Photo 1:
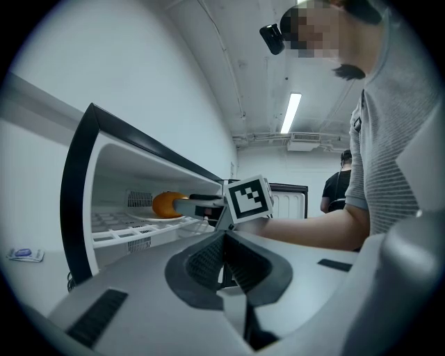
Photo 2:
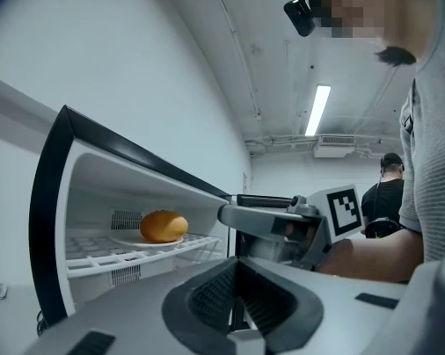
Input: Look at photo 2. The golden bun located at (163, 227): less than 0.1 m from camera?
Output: nope
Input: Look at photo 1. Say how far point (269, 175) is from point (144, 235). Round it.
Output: They're about 3.5 m apart.
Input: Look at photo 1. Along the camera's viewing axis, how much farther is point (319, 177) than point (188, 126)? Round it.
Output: I'd say 1.5 m.
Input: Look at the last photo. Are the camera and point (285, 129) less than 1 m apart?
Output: nope
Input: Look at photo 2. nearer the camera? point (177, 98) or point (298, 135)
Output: It looks like point (177, 98) is nearer.
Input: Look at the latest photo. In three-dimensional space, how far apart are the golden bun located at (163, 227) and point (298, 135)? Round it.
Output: Close to 3.3 m.
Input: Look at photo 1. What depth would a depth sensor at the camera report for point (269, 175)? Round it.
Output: Somewhere near 3.2 m.
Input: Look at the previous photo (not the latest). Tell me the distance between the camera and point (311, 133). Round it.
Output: Approximately 2.3 m.
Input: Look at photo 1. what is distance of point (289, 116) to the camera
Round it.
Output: I'd estimate 1.7 m.
